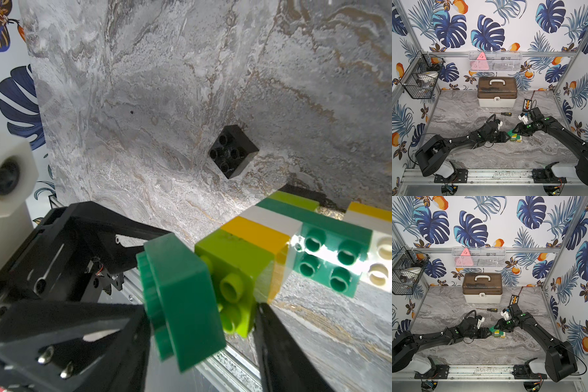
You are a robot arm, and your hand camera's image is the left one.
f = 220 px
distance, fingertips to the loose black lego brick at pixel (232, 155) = 4.9 inches.
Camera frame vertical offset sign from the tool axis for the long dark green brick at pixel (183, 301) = Up.
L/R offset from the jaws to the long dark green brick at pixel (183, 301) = Left by 0.3 inches.
